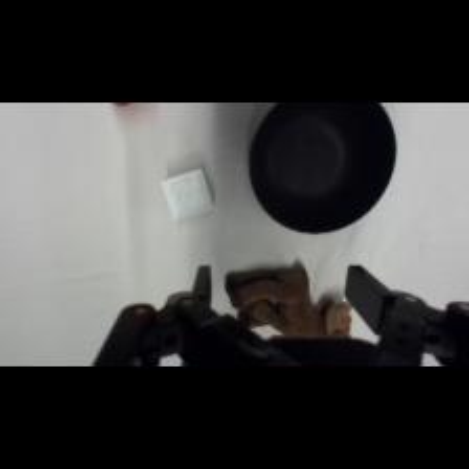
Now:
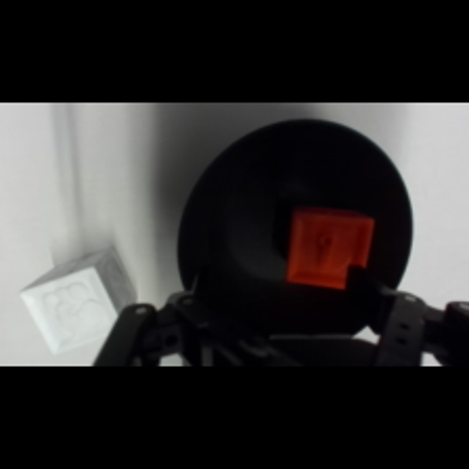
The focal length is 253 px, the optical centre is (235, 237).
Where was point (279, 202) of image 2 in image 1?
[310, 140]
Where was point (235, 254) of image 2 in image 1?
[278, 174]
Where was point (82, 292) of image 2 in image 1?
[193, 183]
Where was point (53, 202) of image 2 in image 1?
[171, 134]
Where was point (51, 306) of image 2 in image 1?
[175, 191]
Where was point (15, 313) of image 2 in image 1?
[144, 203]
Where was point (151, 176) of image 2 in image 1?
[229, 120]
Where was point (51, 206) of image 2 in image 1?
[169, 137]
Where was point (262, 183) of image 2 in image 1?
[300, 126]
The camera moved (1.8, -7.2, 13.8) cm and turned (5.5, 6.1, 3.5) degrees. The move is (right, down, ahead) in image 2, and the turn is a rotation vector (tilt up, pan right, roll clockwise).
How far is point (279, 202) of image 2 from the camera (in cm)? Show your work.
In image 1: (310, 140)
Lens distortion: small
With the camera's turn undone = (310, 140) rotated by (-5.5, -6.1, -3.5) degrees = (275, 166)
Shift in y = 166 - 202 = -36 px
Pixels from centre = 166 - 237 = -71 px
Depth = (focal length * move down - pixels from centre * move ahead) / shift = (253 * (-7.2) - (-71) * 13.8) / (-36) = (-1821.6 - (-979.8)) / (-36) = -841.8 / (-36) = 23.4 cm
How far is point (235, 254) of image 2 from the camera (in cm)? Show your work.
In image 1: (278, 174)
Lens distortion: small
With the camera's turn undone = (278, 174) rotated by (-5.5, -6.1, -3.5) degrees = (247, 198)
Shift in y = 198 - 254 = -56 px
Pixels from centre = 198 - 237 = -39 px
Depth = (focal length * move down - pixels from centre * move ahead) / shift = (253 * (-7.2) - (-39) * 13.8) / (-56) = (-1821.6 - (-538.2)) / (-56) = -1283.4 / (-56) = 22.9 cm
